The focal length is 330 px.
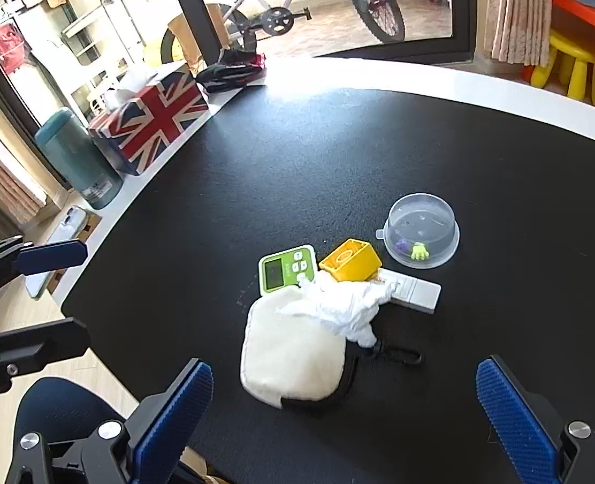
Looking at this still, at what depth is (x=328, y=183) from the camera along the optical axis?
31.1 cm

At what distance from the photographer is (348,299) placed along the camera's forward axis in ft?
0.60

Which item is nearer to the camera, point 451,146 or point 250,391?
point 250,391

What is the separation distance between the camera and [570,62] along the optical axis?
0.83 meters

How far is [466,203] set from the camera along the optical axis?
0.831 ft

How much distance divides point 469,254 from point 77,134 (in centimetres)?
48.2

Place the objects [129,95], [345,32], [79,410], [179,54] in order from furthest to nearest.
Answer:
[345,32], [179,54], [129,95], [79,410]

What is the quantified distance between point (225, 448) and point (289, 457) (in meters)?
0.05

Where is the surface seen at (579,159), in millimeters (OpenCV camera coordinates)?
(290, -97, 244)

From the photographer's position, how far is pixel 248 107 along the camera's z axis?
0.46 metres

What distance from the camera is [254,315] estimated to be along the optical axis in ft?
0.76

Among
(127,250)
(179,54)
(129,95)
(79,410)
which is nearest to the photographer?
(79,410)

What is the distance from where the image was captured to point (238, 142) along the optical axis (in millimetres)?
406

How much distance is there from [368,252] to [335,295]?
0.04 metres

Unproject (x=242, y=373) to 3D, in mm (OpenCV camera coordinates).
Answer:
(-39, 87, 207)

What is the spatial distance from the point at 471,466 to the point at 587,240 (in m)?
0.20

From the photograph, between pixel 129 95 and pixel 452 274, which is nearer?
pixel 452 274

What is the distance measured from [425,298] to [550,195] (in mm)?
166

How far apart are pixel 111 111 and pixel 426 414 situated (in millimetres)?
528

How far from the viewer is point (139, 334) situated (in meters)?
0.27

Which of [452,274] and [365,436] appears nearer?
[365,436]

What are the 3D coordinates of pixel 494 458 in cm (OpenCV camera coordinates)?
(11.5, 12.9, 13.9)

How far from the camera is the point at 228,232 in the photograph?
0.31 meters
